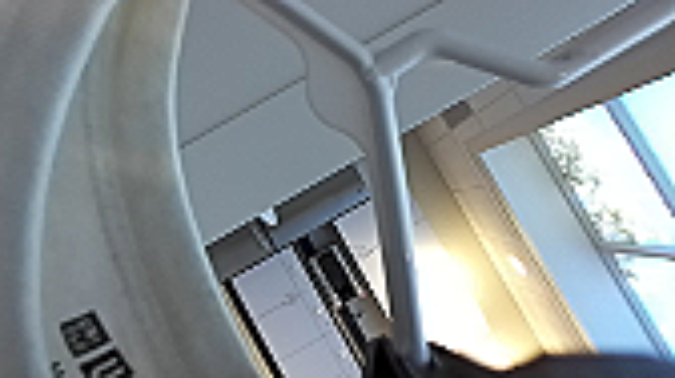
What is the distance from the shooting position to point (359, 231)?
3530 millimetres

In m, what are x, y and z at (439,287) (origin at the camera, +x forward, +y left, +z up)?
(3.434, -1.023, -0.845)

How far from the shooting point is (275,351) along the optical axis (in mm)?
3334

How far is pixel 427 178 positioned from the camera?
3.533 meters

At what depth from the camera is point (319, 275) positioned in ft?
11.198

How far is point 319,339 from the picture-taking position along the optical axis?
3.378 m

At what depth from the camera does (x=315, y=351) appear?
336.4 cm

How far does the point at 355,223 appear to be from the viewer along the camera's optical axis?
3.539 m

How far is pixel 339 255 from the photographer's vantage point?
3458 mm

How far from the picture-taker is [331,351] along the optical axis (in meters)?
3.375
